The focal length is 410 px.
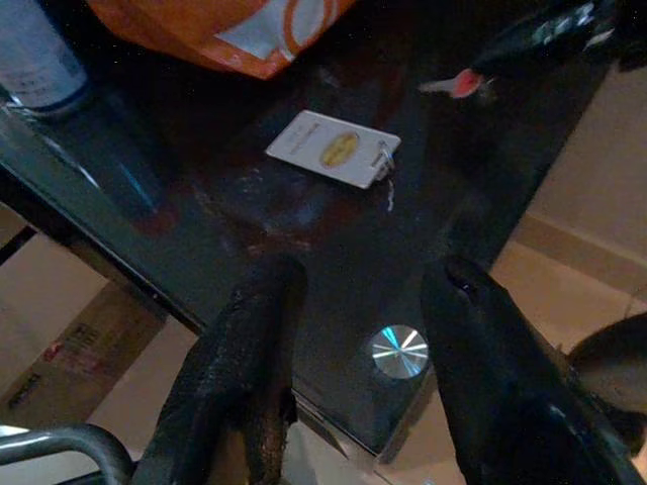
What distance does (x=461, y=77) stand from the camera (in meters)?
0.26

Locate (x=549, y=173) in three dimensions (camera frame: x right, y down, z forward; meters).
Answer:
(0.147, -0.053, 0.269)

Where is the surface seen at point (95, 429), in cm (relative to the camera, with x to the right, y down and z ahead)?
(-20.9, 15.8, 36.1)

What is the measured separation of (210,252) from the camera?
26.3cm

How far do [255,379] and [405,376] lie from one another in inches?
6.65

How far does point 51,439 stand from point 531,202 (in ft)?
1.43

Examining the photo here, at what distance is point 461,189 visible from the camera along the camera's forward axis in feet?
0.87

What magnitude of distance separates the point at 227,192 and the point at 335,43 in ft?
0.58

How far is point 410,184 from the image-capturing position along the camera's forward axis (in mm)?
270

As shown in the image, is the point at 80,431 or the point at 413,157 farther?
the point at 80,431

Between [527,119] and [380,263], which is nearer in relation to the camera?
[380,263]

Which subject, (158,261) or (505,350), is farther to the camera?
(158,261)

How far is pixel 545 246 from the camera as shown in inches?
35.71

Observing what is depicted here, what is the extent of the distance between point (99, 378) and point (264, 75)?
0.74 meters

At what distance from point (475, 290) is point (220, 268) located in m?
0.20

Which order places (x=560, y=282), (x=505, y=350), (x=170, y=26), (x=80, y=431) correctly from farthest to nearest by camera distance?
(x=560, y=282)
(x=80, y=431)
(x=170, y=26)
(x=505, y=350)

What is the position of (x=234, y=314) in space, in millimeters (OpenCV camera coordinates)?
(-17, 11, 72)

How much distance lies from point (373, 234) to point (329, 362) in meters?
0.08

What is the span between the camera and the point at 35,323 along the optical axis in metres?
0.66

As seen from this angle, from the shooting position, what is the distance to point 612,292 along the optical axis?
2.830 ft

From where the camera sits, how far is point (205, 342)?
0.07m

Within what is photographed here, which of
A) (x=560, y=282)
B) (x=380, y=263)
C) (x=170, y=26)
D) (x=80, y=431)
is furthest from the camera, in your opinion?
(x=560, y=282)

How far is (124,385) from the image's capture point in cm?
86.2
